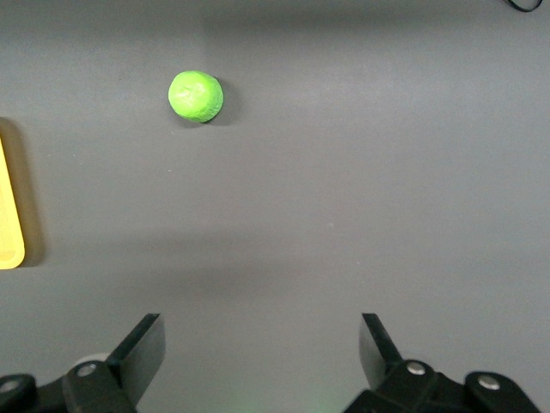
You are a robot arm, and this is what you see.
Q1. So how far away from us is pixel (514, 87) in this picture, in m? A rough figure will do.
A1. 0.52 meters.

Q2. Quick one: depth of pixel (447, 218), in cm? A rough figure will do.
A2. 57 centimeters.

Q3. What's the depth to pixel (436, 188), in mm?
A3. 559 millimeters.

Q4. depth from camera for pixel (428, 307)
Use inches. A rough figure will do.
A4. 24 inches.

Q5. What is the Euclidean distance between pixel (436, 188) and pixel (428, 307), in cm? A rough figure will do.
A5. 22 centimeters.

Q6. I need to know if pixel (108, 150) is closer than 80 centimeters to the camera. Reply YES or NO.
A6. YES.

